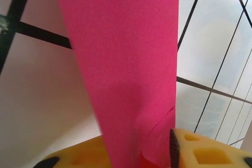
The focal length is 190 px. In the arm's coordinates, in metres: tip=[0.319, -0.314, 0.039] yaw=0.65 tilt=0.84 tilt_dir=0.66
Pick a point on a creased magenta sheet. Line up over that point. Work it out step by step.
Creased magenta sheet: pixel (125, 47)
Going straight down, the gripper lands at: (137, 127)
Gap right in the picture ≈ 0.004 m
Gap up in the picture ≈ 0.041 m
Picture right, in the arm's axes = (cos(yaw), sin(yaw)) = (cos(0.65), sin(0.65)) = (0.796, 0.605)
Picture up, in the arm's axes = (-sin(yaw), cos(yaw)) = (-0.605, 0.796)
Move = gap right × picture right + gap up × picture up = 0.004 × (0.796, 0.605) + 0.041 × (-0.605, 0.796) = (-0.022, 0.035) m
Target = tip + move = (0.319, -0.314) + (-0.022, 0.035) = (0.297, -0.279) m
Distance to move = √((-0.022)² + 0.035²) = 0.041 m
Lined up already (within 0.02 m)? 0.041 ≥ 0.02, so no
